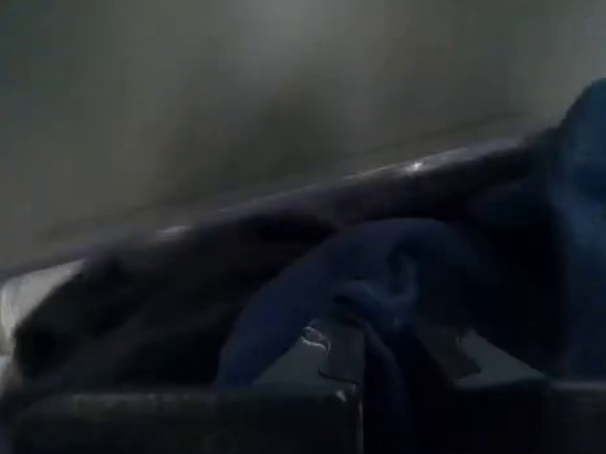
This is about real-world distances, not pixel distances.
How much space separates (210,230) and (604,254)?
11.8 centimetres

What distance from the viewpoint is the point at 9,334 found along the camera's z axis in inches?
6.14

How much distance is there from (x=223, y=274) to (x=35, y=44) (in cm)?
9.6

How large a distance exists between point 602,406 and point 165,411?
0.118 ft

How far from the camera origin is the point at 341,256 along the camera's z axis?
0.110 meters

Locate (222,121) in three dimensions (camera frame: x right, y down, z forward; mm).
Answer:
(-28, -37, 150)

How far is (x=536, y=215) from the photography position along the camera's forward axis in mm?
110

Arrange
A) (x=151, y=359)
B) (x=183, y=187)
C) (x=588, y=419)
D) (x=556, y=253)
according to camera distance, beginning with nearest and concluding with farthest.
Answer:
1. (x=588, y=419)
2. (x=556, y=253)
3. (x=151, y=359)
4. (x=183, y=187)

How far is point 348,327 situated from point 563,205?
0.070m

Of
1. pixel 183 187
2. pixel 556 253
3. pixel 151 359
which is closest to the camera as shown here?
pixel 556 253

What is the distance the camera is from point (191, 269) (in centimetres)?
14.8

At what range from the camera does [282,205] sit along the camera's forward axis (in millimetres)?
146

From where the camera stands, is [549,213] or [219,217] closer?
[549,213]

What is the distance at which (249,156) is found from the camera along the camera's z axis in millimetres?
153

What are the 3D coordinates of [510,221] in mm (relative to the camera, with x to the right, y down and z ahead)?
(60, -2, 117)

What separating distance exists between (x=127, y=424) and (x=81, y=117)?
140 mm

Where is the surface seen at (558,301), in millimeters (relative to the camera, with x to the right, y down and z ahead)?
(65, 19, 102)

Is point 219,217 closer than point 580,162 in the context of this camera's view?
No

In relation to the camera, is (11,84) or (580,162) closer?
(580,162)

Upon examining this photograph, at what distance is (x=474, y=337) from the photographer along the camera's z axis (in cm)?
6.9

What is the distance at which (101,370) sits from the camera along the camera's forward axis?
131mm

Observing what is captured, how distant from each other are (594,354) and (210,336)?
102 mm

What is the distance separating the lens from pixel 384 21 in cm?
14.2
